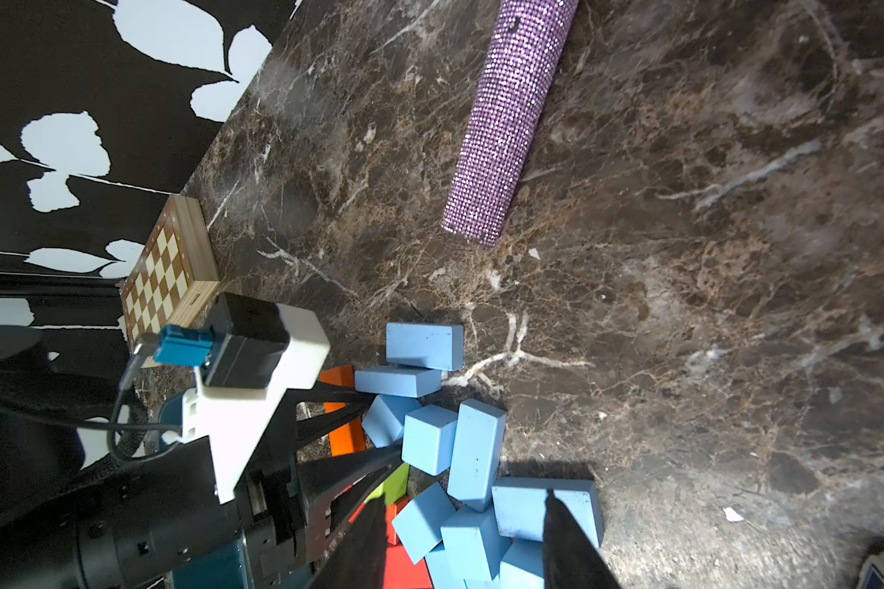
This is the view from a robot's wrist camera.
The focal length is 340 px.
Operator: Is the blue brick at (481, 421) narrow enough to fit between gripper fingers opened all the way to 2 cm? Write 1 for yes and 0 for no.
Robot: 0
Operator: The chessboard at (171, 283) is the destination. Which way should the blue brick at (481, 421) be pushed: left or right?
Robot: Left
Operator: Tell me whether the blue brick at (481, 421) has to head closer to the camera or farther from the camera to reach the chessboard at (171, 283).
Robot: Farther
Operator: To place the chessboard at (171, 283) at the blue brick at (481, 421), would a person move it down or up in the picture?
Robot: Down
